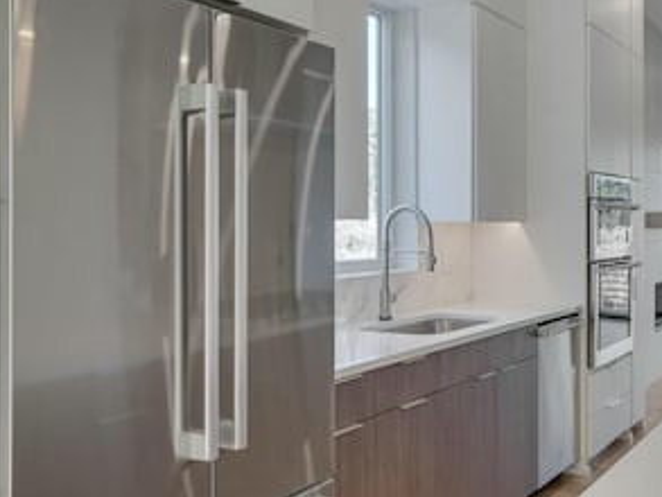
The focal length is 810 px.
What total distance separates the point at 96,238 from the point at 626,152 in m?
3.68

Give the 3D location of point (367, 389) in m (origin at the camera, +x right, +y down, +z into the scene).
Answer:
(0.11, 0.41, 2.40)

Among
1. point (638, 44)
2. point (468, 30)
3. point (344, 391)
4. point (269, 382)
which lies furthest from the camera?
point (638, 44)

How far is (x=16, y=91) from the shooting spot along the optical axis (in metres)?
1.31

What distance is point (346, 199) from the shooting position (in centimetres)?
264

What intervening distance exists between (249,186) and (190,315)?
31 cm

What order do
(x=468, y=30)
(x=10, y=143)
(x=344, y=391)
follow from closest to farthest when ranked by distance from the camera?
(x=10, y=143)
(x=344, y=391)
(x=468, y=30)

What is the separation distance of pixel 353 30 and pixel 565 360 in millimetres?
1995

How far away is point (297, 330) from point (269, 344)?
0.31 feet

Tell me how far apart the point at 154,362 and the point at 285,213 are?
0.46m

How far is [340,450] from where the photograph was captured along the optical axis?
229 cm

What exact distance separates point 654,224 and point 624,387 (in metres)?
1.93

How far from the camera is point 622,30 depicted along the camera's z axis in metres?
4.31

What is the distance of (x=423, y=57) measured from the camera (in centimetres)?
361

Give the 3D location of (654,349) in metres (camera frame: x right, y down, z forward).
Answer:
(2.46, 0.77, 5.91)

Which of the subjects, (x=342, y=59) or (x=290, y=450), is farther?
(x=342, y=59)

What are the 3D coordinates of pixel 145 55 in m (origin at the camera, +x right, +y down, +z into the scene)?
(-0.32, -0.34, 1.49)

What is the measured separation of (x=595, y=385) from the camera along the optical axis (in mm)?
3981

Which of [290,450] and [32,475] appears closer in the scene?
[32,475]

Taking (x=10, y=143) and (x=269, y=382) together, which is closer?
(x=10, y=143)

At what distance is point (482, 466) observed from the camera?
3.07 metres

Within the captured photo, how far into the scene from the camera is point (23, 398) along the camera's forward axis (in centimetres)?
133

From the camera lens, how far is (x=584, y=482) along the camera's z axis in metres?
3.86
